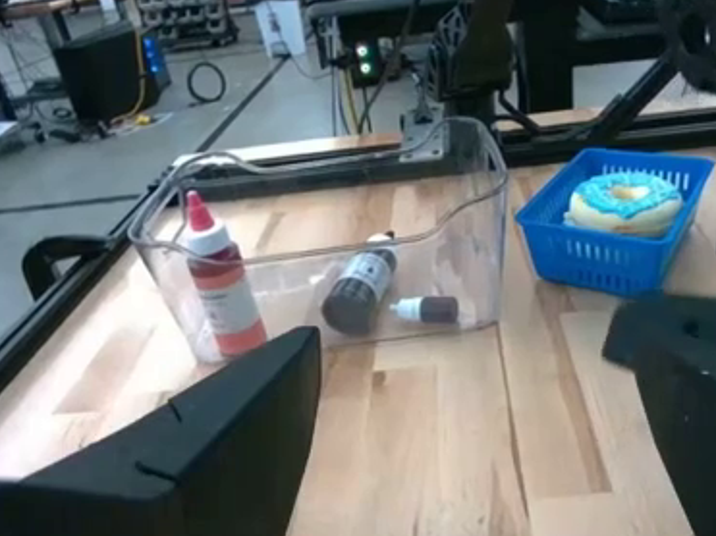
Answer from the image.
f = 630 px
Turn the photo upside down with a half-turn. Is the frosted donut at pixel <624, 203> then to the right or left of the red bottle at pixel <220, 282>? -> left
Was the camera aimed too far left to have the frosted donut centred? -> yes
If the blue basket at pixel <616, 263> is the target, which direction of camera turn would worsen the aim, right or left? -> left
